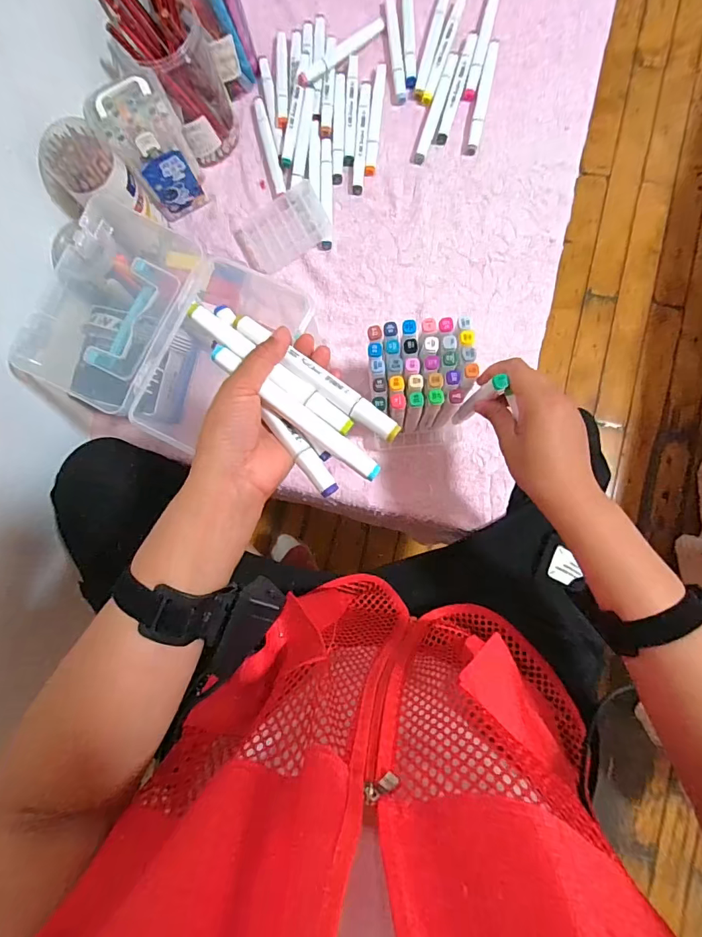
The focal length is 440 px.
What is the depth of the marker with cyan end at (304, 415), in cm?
33.2
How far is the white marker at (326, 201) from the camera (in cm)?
57.8
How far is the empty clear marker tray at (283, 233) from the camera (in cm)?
57.6
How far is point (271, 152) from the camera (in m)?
0.591
